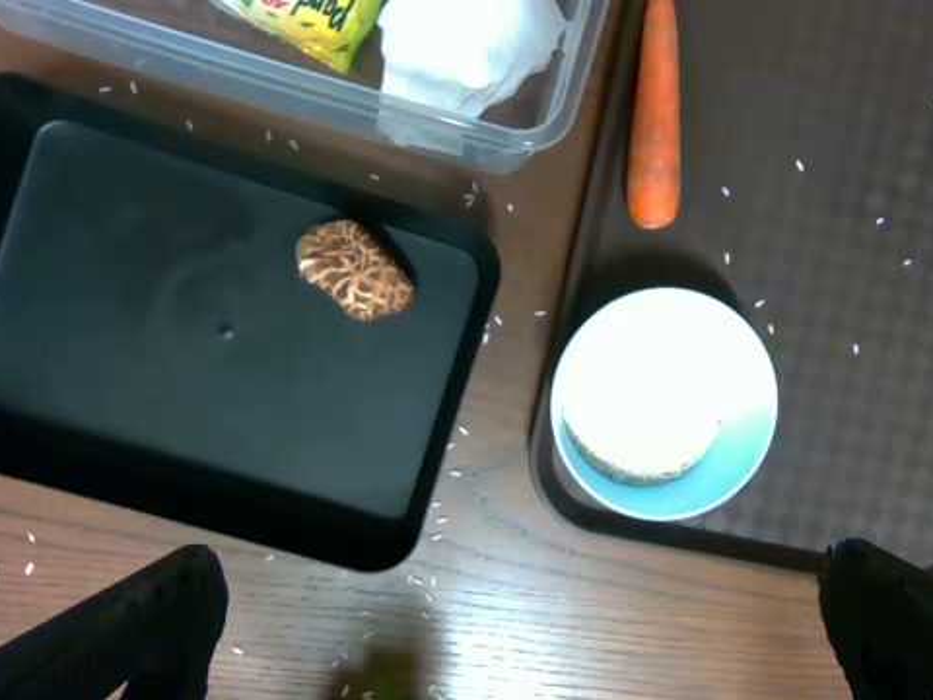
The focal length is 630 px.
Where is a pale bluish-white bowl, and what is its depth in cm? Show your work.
Pixel: (694, 319)
Opposite edges: (663, 288), (663, 520)
Size in pixels = 520 - 288 = 232 px
True size: about 12.0 cm
Depth = focal length * true size / size in pixels = 630 * 12.0 / 232 = 32.6 cm
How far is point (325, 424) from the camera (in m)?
0.354
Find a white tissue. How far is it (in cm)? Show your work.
Pixel: (465, 47)
Opposite edges: (385, 59), (549, 59)
Size in pixels = 549 - 385 = 164 px
True size: about 8.7 cm
Depth = focal length * true size / size in pixels = 630 * 8.7 / 164 = 33.4 cm
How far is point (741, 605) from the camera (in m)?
0.383
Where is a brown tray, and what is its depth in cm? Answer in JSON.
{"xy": [879, 88], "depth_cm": 37.8}
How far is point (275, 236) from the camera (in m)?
0.347
